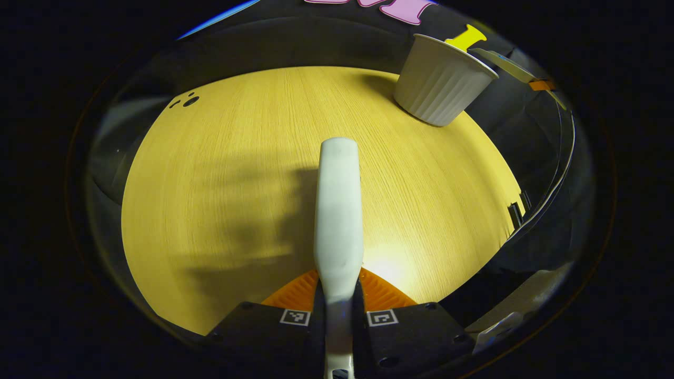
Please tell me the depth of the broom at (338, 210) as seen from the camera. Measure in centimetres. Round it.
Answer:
Roughly 11 centimetres.
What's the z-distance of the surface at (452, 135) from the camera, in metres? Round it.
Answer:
0.28 metres or so.
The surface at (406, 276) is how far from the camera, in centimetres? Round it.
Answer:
About 15 centimetres.
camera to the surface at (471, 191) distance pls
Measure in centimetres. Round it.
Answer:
The surface at (471, 191) sits about 22 centimetres away.
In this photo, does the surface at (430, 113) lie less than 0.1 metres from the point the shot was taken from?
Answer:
no
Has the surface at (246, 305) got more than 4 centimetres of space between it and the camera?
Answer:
yes
